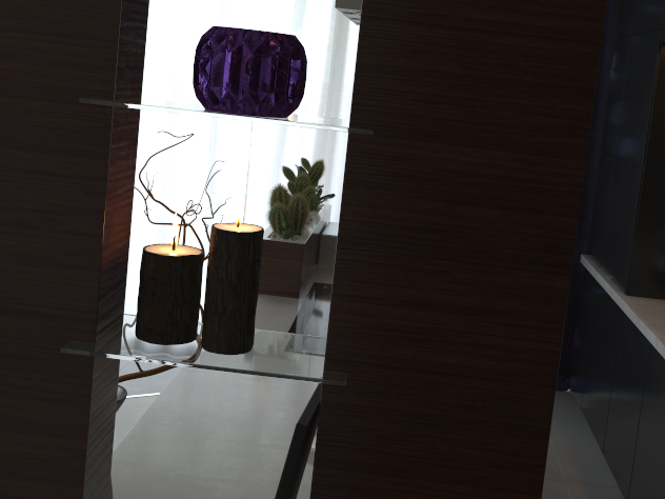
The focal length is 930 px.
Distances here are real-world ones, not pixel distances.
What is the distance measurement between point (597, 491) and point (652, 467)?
533 mm

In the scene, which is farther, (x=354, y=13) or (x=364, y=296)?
(x=354, y=13)

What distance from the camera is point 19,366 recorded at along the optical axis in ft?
3.79

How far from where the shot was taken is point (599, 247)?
4648 millimetres

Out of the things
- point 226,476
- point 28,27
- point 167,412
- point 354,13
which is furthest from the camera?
point 354,13

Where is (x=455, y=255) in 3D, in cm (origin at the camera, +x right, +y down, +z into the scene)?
(14, 1, 108)

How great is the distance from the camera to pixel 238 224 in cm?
114

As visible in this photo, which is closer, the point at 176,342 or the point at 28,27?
the point at 28,27

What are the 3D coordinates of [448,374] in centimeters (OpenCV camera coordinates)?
(14, 15, 111)

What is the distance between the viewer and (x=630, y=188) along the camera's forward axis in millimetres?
4099

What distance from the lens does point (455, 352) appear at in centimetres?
110

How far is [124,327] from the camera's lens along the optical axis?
1.21 meters

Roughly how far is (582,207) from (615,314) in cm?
95

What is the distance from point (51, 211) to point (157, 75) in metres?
4.14

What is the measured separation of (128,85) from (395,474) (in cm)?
57

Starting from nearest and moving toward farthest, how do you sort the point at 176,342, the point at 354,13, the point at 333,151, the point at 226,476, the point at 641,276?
the point at 176,342 < the point at 226,476 < the point at 354,13 < the point at 641,276 < the point at 333,151

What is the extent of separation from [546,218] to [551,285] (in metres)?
0.08

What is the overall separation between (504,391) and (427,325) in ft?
0.39

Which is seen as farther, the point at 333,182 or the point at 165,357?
the point at 333,182

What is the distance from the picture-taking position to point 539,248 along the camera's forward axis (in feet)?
3.51

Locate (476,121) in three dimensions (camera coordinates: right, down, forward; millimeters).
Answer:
(164, -146, 1048)

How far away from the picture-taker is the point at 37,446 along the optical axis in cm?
117

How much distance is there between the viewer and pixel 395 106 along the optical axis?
105 cm
